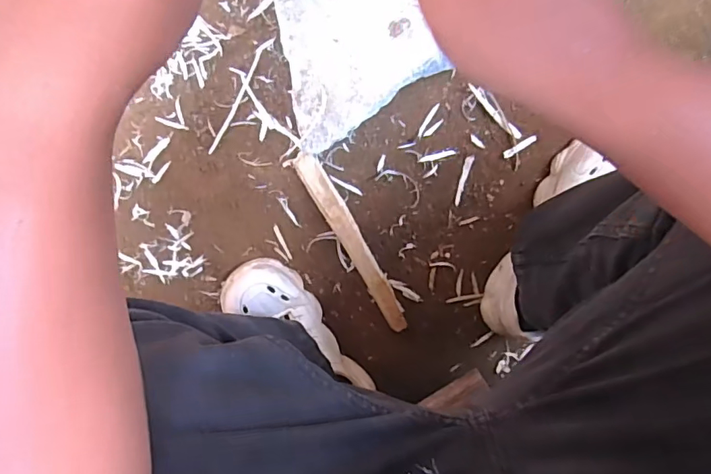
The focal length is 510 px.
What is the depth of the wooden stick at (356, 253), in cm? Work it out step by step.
Edge pixels: (298, 153), (405, 328)
Actual span ≈ 25.1 cm
Span in pixels = √((405 - 298)² + (328 - 153)²) = 205 px
Depth = focal length × actual span / span in pixels = 510 × 25.1 / 205 = 62.4 cm
